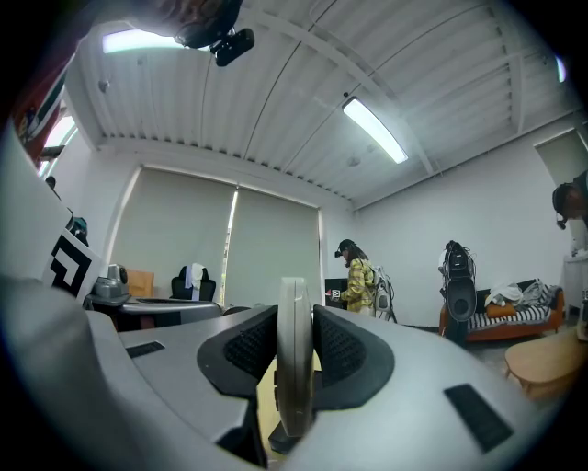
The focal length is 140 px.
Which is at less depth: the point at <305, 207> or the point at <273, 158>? The point at <273, 158>, I think.
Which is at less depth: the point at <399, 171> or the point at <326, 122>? The point at <326, 122>, I think.
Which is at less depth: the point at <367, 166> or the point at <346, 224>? The point at <367, 166>, I think.
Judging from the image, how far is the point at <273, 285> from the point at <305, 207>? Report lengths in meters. Approximately 1.90m.
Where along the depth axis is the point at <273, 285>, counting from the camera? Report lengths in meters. 2.55m or so.
